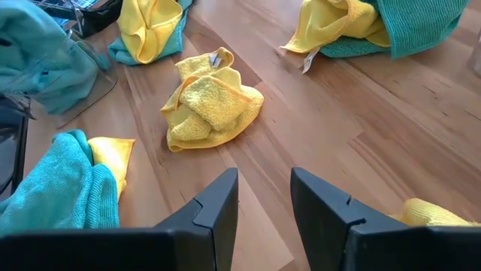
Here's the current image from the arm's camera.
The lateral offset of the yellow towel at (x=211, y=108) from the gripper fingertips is 1.9 inches left.
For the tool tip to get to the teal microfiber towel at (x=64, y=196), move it 8.5 inches left, 4.1 inches down and 5.3 inches forward.
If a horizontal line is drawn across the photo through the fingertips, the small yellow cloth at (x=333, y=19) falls above it.
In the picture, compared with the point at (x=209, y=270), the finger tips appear higher.
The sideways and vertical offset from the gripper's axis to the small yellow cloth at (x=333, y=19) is 3.5 inches right and 3.3 inches up.
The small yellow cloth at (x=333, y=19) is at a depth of 10.7 inches.
